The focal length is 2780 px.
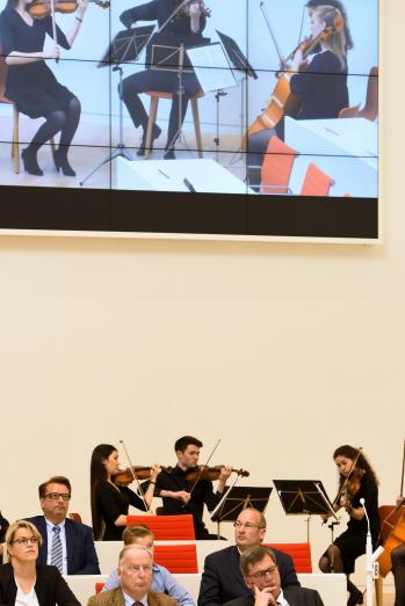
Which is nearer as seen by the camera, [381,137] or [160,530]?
[160,530]

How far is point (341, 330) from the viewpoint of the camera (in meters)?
23.3

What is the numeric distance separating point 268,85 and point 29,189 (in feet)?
7.85

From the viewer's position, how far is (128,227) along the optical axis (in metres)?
22.3

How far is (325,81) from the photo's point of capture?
23247 mm

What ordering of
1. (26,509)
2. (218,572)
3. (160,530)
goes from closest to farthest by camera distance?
(218,572)
(160,530)
(26,509)

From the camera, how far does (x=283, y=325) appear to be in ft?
75.7

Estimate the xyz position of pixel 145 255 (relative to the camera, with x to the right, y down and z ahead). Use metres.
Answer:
(-0.46, -0.39, 22.67)

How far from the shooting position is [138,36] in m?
22.5

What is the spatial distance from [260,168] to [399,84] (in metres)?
1.66

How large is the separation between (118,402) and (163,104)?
2.44 meters

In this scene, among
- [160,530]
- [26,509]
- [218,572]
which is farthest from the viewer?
[26,509]

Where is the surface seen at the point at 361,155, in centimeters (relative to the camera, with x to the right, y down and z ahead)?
(133, -123, 2325)

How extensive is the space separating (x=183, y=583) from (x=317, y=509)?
3771mm

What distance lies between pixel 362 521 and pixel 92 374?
3643 mm

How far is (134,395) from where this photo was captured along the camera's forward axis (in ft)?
73.4

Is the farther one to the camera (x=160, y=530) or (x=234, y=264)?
(x=234, y=264)

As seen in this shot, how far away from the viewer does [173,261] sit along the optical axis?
22.7 meters

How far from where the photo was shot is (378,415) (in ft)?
76.3

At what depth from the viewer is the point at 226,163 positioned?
74.5ft

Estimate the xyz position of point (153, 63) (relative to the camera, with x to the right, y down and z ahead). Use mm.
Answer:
(-395, -1948, 22515)

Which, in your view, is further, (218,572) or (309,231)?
(309,231)

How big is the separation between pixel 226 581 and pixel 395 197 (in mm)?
9819
